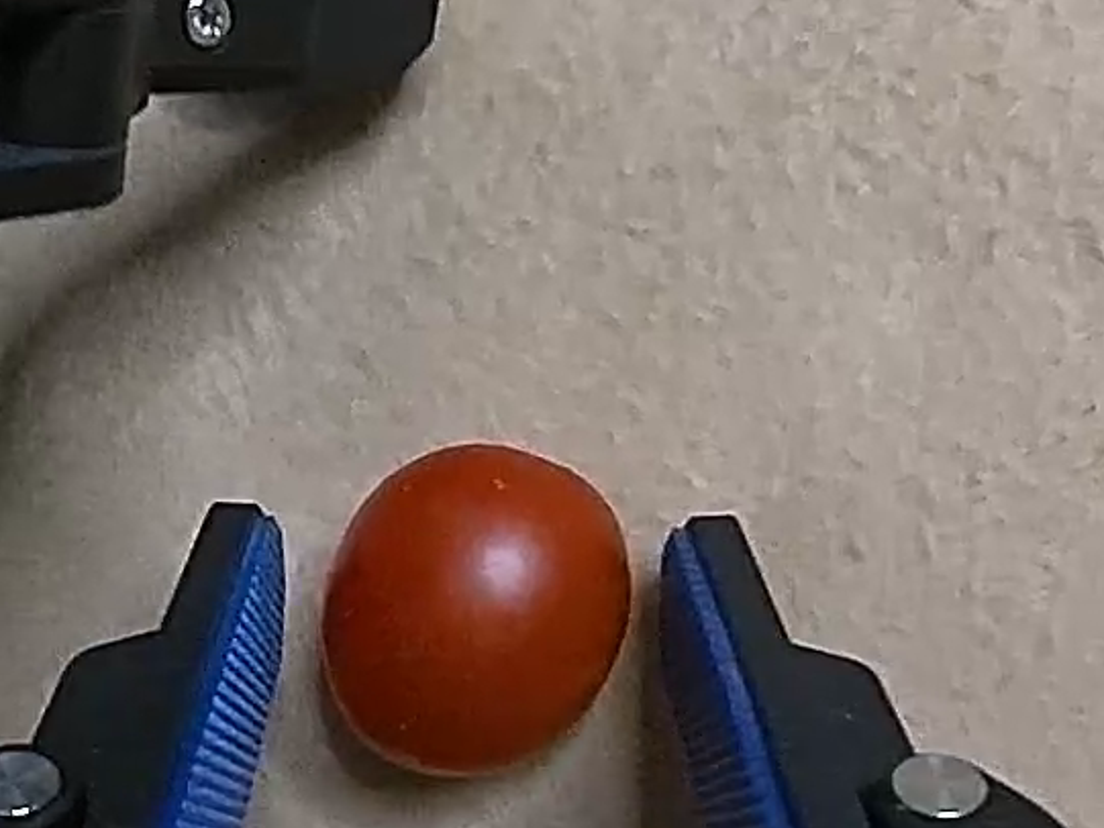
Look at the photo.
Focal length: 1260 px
the red tomato breadth:
1.2 in
depth reading for the red tomato:
4.5 in
